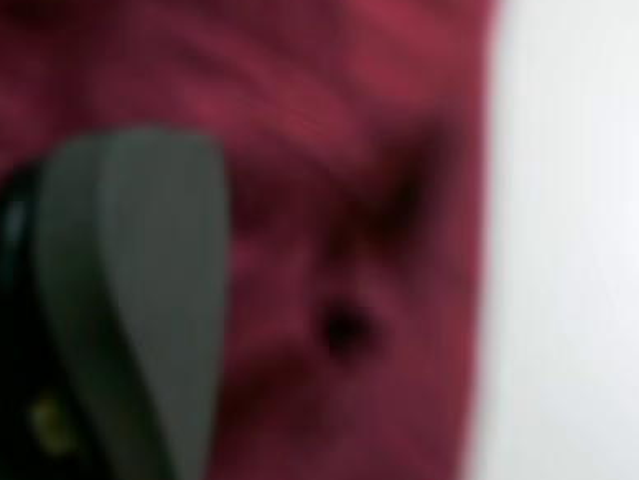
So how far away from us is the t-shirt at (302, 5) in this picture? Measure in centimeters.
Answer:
22 centimeters
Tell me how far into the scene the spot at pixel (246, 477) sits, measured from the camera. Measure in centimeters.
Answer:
19 centimeters
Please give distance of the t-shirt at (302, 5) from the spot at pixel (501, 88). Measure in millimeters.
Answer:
51 millimeters
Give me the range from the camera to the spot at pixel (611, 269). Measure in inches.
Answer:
8 inches
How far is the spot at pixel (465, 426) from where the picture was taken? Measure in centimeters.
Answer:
19 centimeters
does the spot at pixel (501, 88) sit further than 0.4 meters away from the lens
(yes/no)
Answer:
No
